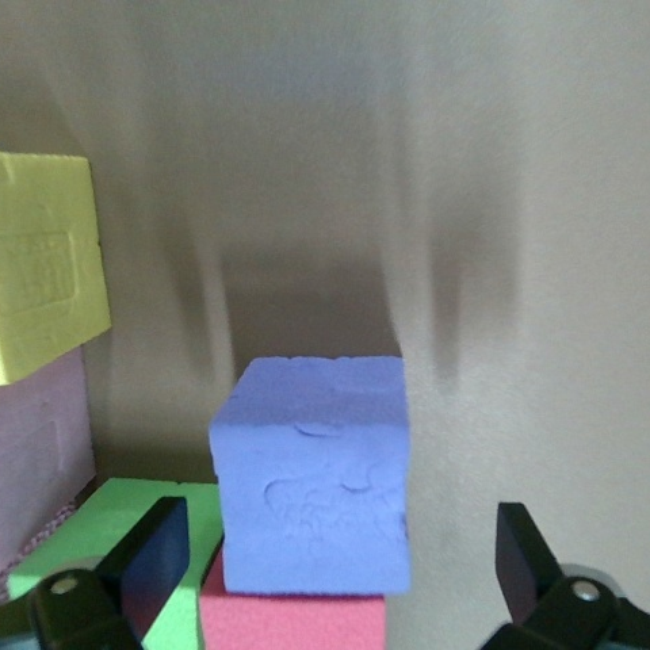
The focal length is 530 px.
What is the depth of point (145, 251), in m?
0.192
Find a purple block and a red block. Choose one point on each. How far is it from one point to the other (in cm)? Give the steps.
Purple block: at (312, 474), depth ~ 14.0 cm
Red block: at (291, 620), depth ~ 15.9 cm
Offset in the image plane ~ 5.1 cm
Depth offset = 15.9 - 14.0 = 1.9 cm
Distance = sqrt(offset in the image plane**2 + depth offset**2) = sqrt(5.1**2 + 1.9**2) = 5.4 cm
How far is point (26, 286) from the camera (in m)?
0.151
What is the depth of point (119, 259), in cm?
19.3
